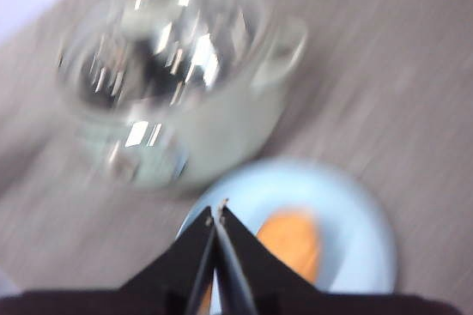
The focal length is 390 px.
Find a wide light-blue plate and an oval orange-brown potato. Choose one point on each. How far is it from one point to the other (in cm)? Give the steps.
Wide light-blue plate: pixel (359, 256), depth ≈ 35.5 cm
Oval orange-brown potato: pixel (288, 233), depth ≈ 32.8 cm
Gap in the image plane ≈ 7.4 cm
Depth gap = 35.5 − 32.8 = 2.7 cm
Total distance = √(gap in the image plane² + depth gap²) = √(7.4² + 2.7²) = 7.9 cm
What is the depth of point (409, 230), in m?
0.365
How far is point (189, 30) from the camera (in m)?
0.495
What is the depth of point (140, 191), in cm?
47.2
